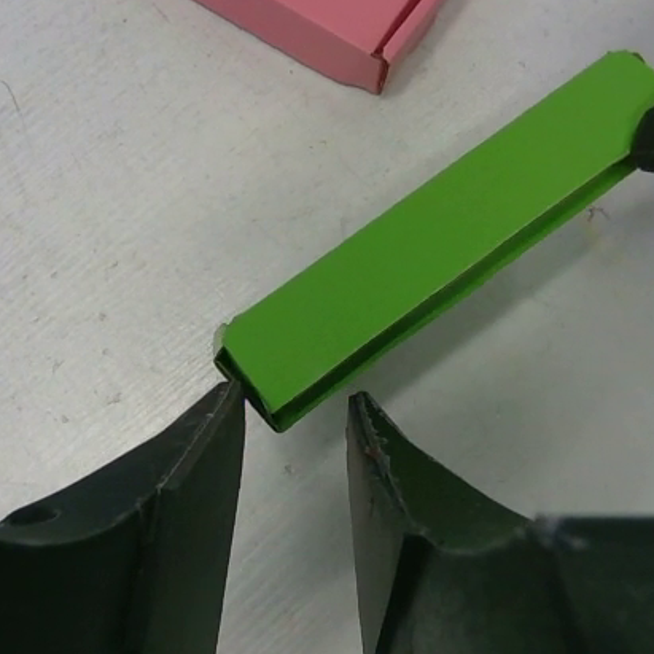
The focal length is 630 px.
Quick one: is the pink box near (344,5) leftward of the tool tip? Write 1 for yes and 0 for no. 0
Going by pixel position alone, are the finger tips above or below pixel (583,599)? above
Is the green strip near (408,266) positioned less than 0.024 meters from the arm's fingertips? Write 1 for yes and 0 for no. 0
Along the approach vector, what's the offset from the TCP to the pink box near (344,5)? 0.150 meters
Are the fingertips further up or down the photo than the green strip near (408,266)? down
